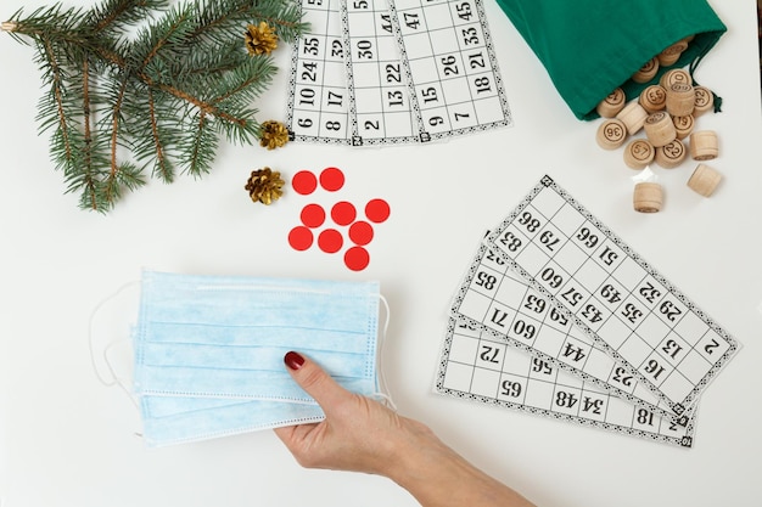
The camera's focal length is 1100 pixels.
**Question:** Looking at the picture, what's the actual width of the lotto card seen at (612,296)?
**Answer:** 6.7 cm

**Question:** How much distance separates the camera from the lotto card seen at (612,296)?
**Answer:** 80.7 cm

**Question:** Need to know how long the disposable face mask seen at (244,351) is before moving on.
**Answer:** 17.2 cm

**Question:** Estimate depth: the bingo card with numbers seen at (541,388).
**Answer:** 80.0 cm

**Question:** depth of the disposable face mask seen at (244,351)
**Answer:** 76.8 cm

